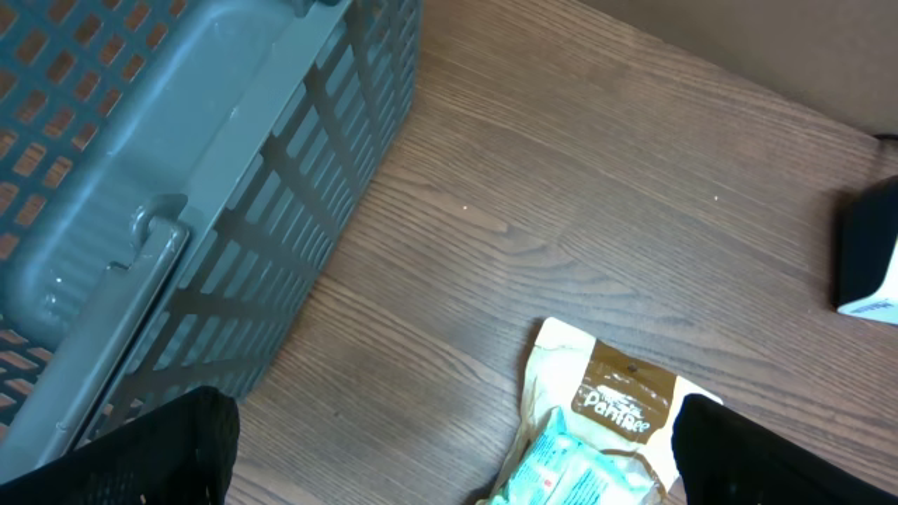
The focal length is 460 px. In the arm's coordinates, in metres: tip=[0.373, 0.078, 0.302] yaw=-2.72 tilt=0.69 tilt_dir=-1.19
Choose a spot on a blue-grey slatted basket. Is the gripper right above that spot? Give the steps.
Blue-grey slatted basket: at (204, 112)
Spot straight below the gripper: (436, 373)
Error right in the picture ≈ -0.221 m
Error up in the picture ≈ 0.232 m
Picture right, in the arm's axes = (cos(yaw), sin(yaw)) = (cos(-2.72), sin(-2.72)) = (-0.912, -0.409)
Picture up, in the arm's axes = (-sin(yaw), cos(yaw)) = (0.409, -0.912)
Move = error right × picture right + error up × picture up = -0.221 × (-0.912, -0.409) + 0.232 × (0.409, -0.912) = (0.296, -0.121) m
Target = tip + move = (0.373, 0.078) + (0.296, -0.121) = (0.669, -0.043) m
Distance to move = √(0.296² + (-0.121)²) = 0.320 m
Lined up (within 0.02 m)? 0.320 ≥ 0.02, so no
